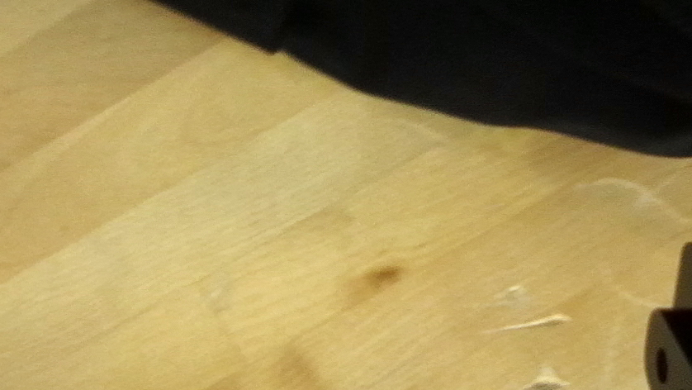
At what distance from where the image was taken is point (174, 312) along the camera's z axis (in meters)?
0.253

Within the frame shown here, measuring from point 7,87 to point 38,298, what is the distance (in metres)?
0.062

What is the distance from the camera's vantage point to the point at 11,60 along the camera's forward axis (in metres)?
0.260

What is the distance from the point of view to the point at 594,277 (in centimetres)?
24.3

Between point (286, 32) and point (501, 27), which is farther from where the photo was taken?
point (286, 32)

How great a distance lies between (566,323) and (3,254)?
164 millimetres

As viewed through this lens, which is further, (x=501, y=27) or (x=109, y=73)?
(x=109, y=73)

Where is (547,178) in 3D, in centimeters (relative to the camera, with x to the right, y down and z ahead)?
(5.7, -0.5, 24.5)

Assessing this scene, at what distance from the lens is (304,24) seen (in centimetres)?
24.4

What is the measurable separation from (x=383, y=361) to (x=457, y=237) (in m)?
0.041

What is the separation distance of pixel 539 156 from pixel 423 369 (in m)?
0.069

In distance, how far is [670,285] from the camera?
0.241 meters

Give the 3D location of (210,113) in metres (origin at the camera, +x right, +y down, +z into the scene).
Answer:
(-0.039, -0.023, 0.254)

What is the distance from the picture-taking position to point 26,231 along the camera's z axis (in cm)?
25.8

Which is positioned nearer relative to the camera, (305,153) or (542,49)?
(542,49)

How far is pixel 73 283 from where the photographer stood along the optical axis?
0.256 m

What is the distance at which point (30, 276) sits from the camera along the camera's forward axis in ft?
0.845

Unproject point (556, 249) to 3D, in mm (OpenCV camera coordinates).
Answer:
(60, 15, 244)

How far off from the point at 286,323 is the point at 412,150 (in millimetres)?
61

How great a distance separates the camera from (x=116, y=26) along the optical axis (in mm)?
257

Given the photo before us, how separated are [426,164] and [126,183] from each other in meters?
0.087
